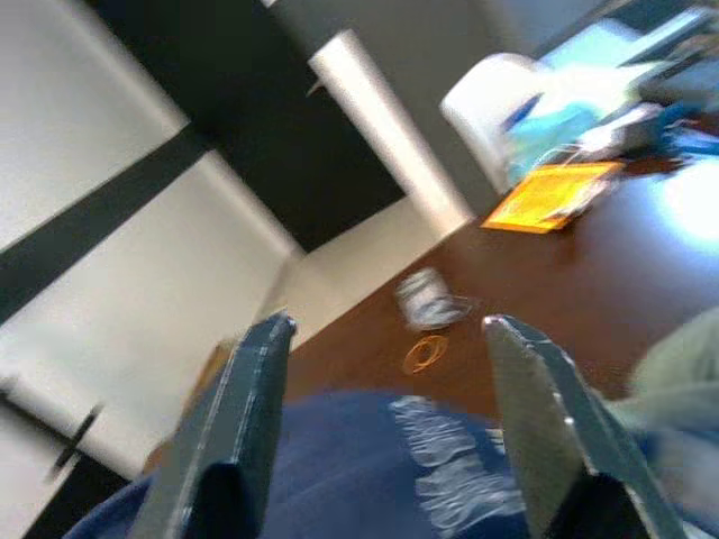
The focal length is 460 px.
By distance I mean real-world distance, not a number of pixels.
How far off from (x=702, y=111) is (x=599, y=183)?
13.3cm

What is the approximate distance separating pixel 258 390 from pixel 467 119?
3.668ft

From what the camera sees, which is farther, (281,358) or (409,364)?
(409,364)

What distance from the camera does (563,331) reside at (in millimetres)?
440

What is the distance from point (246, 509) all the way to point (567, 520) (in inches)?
1.98

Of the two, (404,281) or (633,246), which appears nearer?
(633,246)

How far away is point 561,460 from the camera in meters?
0.072

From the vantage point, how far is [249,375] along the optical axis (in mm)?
81

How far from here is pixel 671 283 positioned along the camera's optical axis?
410 mm

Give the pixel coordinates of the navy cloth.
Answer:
(372,472)

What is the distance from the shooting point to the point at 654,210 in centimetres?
50.5

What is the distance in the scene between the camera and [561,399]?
3.00 inches

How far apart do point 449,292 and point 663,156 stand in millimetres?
315

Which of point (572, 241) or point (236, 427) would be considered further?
point (572, 241)

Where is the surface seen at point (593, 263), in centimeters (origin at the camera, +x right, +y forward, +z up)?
(25.1, 49.6, 0.5)

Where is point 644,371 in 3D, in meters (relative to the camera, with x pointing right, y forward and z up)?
(0.191, 0.309, -0.070)

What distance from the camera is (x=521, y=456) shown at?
88mm

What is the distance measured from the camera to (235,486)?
67mm
